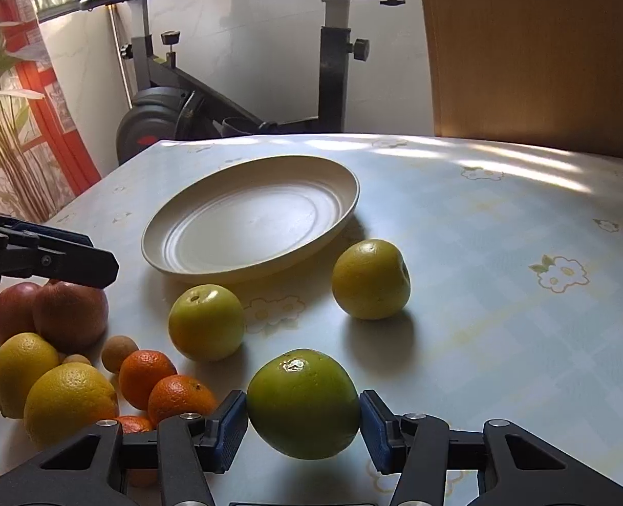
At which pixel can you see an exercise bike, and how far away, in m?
[229, 105], 0.975 m

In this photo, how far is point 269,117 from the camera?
1276mm

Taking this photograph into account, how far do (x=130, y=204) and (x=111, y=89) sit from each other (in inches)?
42.67

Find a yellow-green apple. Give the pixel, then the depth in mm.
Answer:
[206, 322], 207 mm

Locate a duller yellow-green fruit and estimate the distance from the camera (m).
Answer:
(370, 279), 0.208 m

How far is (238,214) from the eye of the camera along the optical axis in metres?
0.366

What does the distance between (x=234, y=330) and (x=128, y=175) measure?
0.484 metres

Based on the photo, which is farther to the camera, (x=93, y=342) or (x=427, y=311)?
(x=93, y=342)

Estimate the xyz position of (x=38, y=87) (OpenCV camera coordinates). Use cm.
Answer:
(-67.2, -44.9, 71.8)

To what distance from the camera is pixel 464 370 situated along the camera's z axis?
190 mm

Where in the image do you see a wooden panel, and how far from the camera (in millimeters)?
[536,43], 372 millimeters

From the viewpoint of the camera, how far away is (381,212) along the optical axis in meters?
0.334

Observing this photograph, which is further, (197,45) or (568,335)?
(197,45)

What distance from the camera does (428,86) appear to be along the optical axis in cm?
102.2

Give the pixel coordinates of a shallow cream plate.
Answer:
(198, 269)

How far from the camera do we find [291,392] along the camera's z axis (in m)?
0.119

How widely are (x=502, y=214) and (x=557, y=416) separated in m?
0.192

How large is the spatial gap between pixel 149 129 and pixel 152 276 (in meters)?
0.946

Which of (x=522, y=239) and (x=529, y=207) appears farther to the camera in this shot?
(x=529, y=207)

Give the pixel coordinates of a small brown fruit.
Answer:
[119, 353]

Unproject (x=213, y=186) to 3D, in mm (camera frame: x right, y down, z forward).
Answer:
(-105, -74, 403)

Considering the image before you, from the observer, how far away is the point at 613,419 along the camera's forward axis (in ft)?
0.461

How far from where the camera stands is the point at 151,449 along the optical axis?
79mm
